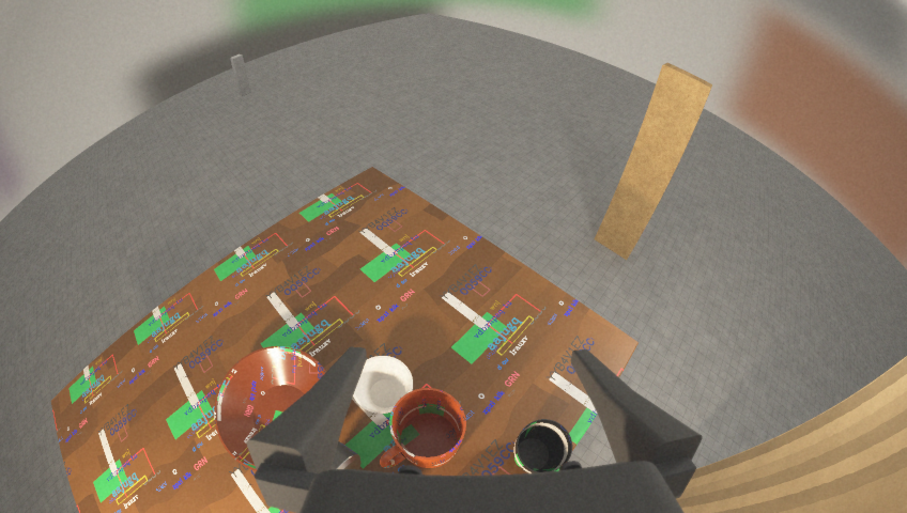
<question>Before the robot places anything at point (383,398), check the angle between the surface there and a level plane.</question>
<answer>Roughly 0°</answer>
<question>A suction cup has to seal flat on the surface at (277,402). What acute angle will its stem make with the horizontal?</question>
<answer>Roughly 90°</answer>
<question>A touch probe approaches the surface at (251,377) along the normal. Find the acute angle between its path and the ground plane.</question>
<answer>Roughly 49°</answer>
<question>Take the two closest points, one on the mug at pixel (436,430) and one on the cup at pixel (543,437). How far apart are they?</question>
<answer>Roughly 6.2 centimetres</answer>
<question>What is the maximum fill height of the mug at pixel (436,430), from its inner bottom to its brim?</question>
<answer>Roughly 9.1 centimetres</answer>
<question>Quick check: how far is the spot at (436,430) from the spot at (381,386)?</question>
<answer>Roughly 9.9 centimetres</answer>
